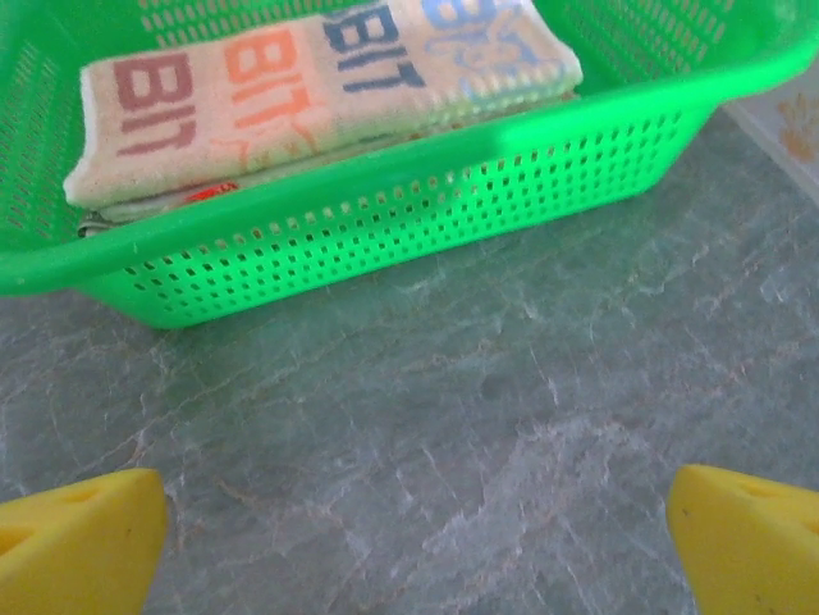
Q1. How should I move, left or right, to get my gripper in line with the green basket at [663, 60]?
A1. Right.

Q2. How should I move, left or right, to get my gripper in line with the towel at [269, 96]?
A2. Left.

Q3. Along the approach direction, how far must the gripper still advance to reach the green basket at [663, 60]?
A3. About 22.9 cm.

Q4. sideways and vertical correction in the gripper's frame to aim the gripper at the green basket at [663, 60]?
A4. 13.4 cm right and 7.3 cm up.

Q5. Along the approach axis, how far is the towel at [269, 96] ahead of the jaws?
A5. About 22.1 cm.

